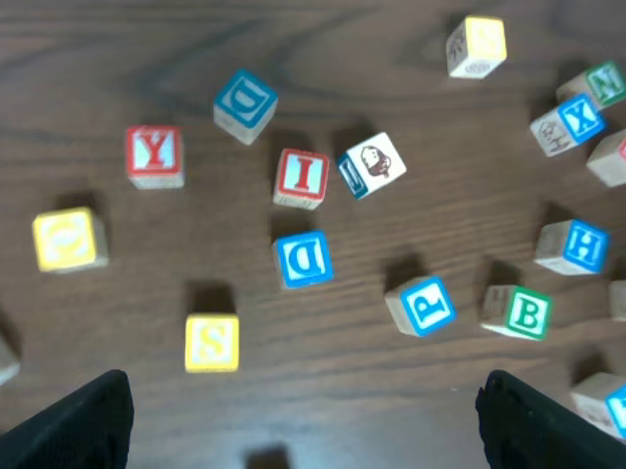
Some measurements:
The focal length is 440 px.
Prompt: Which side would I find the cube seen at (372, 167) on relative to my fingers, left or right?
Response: Right.

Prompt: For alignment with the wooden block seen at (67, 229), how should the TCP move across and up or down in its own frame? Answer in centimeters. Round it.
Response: Left: 13 centimeters, then down: 3 centimeters.

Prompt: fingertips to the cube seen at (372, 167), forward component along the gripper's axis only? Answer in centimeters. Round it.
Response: ~20 centimeters.

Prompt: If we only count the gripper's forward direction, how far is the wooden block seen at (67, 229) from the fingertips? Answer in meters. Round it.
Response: ~0.15 meters.

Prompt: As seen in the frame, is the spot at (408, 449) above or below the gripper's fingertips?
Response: Below.

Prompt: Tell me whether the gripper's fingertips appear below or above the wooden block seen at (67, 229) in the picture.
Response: Below.

